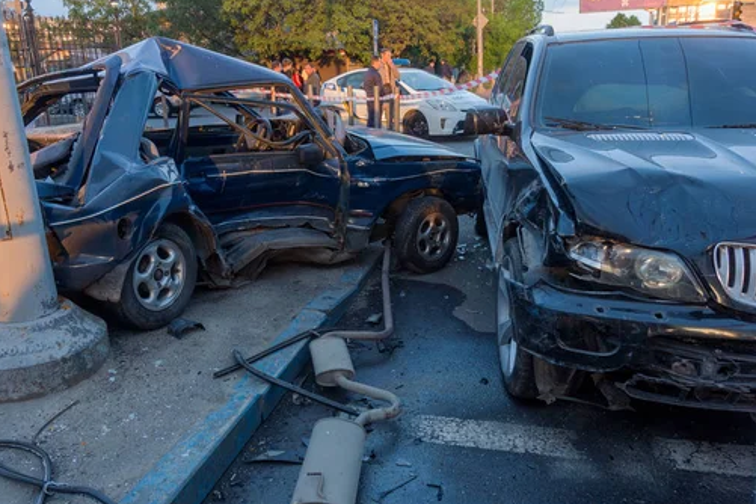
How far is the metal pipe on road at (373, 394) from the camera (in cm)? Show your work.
Edges: (335, 380), (401, 403)
Real size ≈ 35.7 cm
Size in the image = √((401 − 335)² + (403 − 380)²) = 70 px
Focal length ≈ 640 px
Distance = focal length × real size / size in the image = 640 × 35.7 / 70 = 326.4 cm
